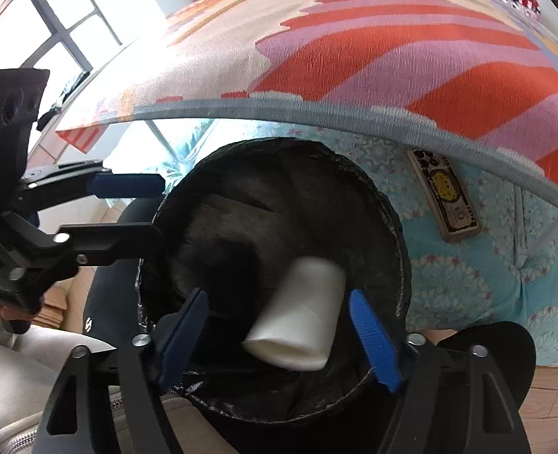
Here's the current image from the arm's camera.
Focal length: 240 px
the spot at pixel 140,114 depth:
0.127 m
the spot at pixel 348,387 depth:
0.125 m
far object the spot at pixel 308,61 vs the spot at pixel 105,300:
The spot at pixel 105,300
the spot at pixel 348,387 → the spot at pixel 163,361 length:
0.120 m
